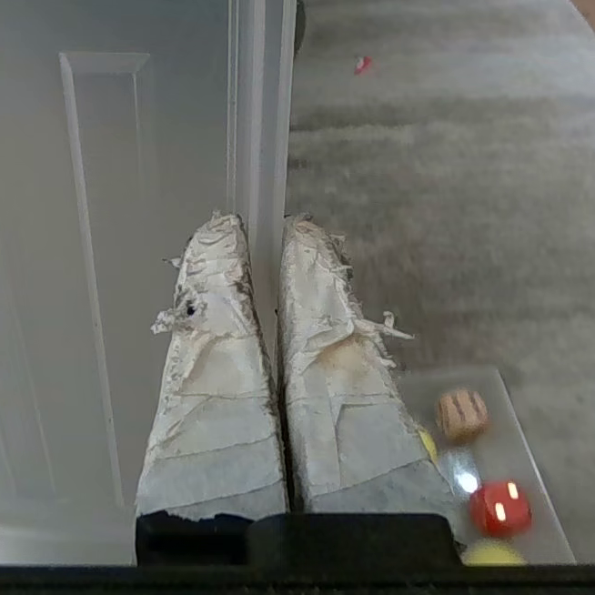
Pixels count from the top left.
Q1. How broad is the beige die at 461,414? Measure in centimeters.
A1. 5.7 cm

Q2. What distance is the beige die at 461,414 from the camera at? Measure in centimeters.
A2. 69.0 cm

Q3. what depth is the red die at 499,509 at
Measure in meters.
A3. 0.627 m

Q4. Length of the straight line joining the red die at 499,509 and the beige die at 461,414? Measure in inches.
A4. 4.3 in

